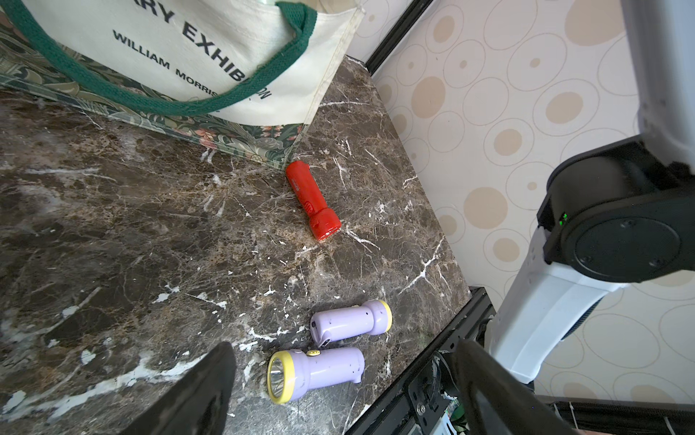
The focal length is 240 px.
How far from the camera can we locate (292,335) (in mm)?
310

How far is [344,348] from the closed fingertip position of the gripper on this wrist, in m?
0.25

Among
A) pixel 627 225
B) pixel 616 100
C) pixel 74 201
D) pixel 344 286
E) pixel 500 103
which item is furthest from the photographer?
pixel 500 103

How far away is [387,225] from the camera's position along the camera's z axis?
20.32 inches

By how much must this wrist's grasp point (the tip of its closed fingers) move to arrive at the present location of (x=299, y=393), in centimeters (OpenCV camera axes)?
(-4.6, 12.1, 15.9)

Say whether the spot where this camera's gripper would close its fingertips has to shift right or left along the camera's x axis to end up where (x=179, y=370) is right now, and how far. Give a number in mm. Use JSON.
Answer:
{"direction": "left", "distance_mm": 158}

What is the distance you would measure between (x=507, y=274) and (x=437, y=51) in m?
0.59

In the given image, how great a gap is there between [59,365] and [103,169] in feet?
0.57

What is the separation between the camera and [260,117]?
0.29 meters

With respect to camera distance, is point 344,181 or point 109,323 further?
point 344,181

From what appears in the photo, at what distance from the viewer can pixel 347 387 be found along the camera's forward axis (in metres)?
0.33

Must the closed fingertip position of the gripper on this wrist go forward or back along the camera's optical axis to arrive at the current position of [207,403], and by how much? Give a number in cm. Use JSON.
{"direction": "back", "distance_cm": 1.9}

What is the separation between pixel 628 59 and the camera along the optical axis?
1.451 ft

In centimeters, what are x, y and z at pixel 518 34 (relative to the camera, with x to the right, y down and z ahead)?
(39.4, -38.6, 54.8)

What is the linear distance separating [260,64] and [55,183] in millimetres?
223

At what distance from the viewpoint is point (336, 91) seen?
1.959 feet

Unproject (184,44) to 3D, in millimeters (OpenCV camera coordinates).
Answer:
(-135, -138, 206)

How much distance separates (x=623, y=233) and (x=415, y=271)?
14.24 inches

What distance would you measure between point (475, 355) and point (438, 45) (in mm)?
795

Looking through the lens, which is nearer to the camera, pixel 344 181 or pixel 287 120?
pixel 287 120

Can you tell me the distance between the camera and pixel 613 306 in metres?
0.50

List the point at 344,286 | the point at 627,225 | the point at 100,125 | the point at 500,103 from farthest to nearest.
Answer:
the point at 500,103, the point at 344,286, the point at 100,125, the point at 627,225

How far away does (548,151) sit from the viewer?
53.9 centimetres

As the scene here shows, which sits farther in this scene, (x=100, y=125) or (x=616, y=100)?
(x=616, y=100)

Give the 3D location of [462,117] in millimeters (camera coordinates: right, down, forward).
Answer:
(317, -251, 653)

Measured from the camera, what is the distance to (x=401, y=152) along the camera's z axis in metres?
0.68

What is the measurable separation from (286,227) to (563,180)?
322 mm
